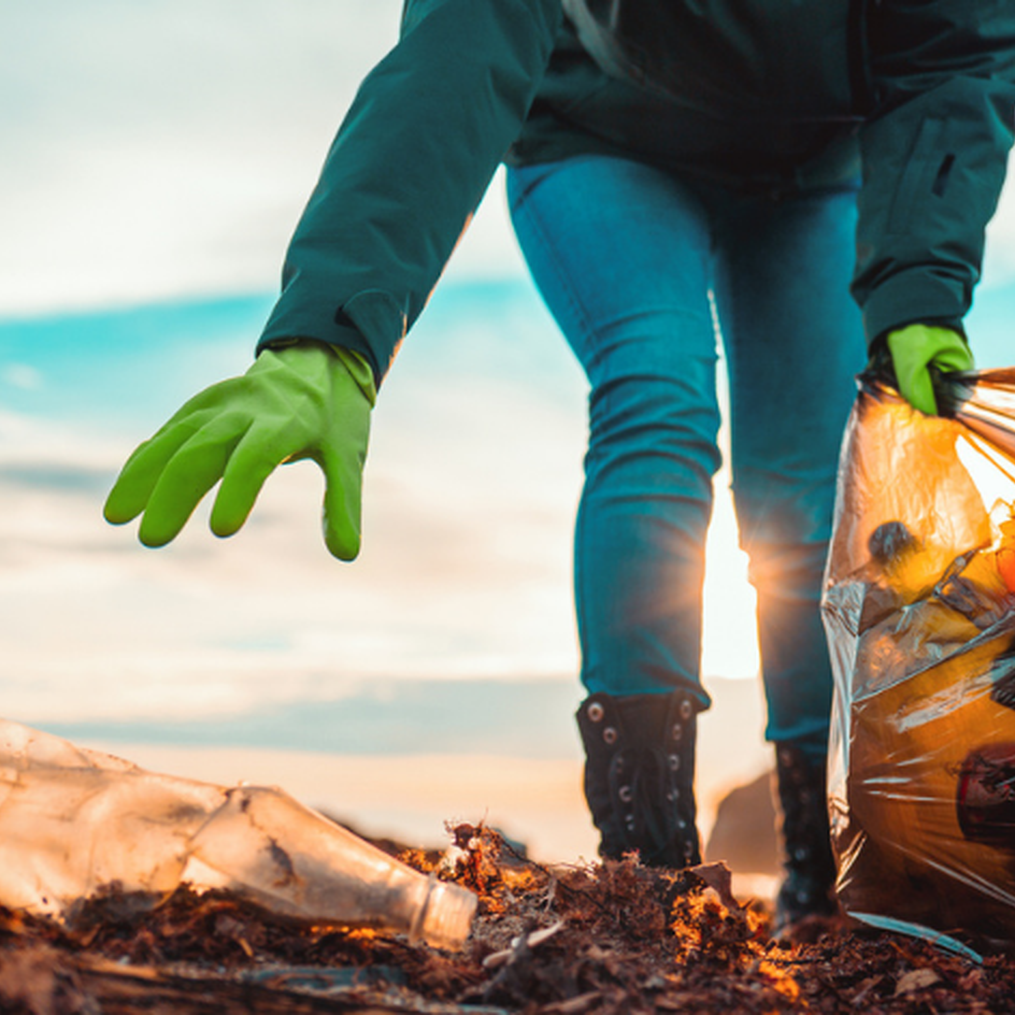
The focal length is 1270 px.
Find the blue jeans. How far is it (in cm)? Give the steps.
Location: (667, 413)
Edges: (667, 173), (775, 740)
Span in the image = sqrt((775 - 667)^2 + (740 - 173)^2) = 577 px
Real span: about 59.8 cm
Depth = focal length * real span / span in the image = 1270 * 59.8 / 577 = 131.6 cm
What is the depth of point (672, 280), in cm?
127.0
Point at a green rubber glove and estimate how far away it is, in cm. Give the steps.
Location: (254, 446)
Edges: (104, 510), (373, 396)
Span in the image = sqrt((373 - 104)^2 + (510 - 396)^2) = 292 px
Real span: about 19.7 cm
Depth = focal length * real span / span in the image = 1270 * 19.7 / 292 = 85.7 cm
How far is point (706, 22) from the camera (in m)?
1.239
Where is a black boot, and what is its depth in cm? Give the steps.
Location: (803, 839)
Edges: (796, 747), (807, 917)
Span in the image = sqrt((807 - 796)^2 + (917 - 747)^2) = 170 px
Real span: about 17.4 cm
Depth = focal length * real span / span in the image = 1270 * 17.4 / 170 = 130.0 cm
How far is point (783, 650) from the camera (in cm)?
135.1
